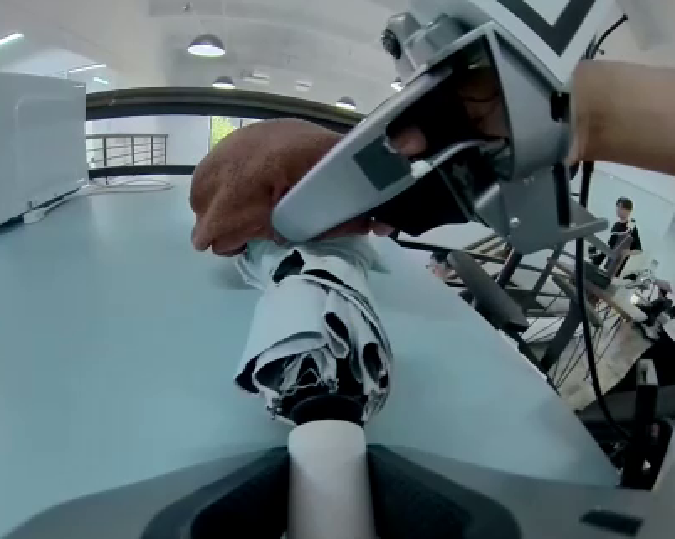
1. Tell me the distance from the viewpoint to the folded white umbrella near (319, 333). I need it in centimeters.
It's 9.8 cm away.
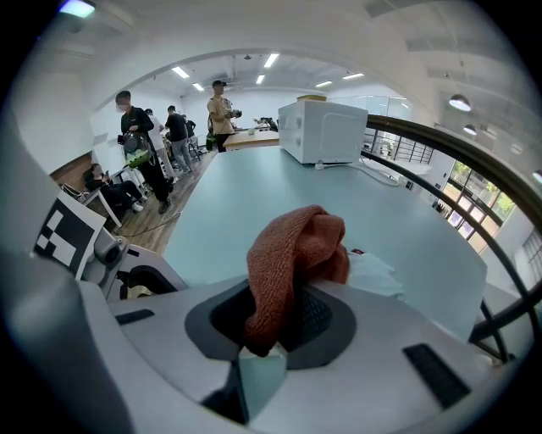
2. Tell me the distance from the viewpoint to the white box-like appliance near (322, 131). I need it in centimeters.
It's 42.7 cm away.
